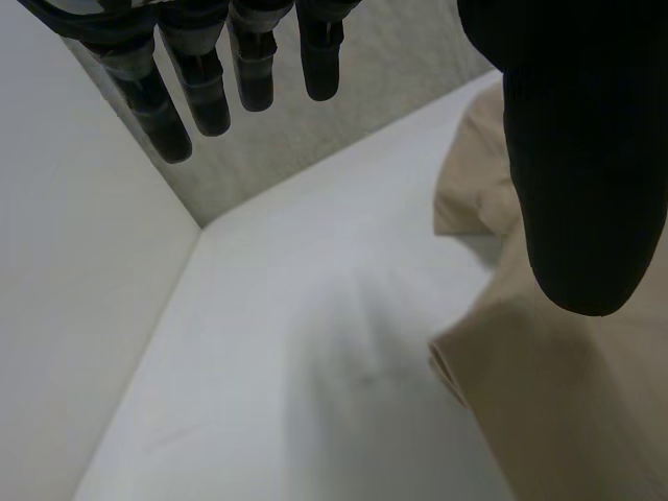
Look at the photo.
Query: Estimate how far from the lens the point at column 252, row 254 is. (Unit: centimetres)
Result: 52.1 cm.
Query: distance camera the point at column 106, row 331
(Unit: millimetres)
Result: 422 mm.
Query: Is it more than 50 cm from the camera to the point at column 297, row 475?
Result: No.
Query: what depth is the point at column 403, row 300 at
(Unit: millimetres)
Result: 296 mm.
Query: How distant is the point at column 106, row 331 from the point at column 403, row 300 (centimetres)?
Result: 31.6 cm.
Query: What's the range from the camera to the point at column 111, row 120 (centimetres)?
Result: 65.6 cm.
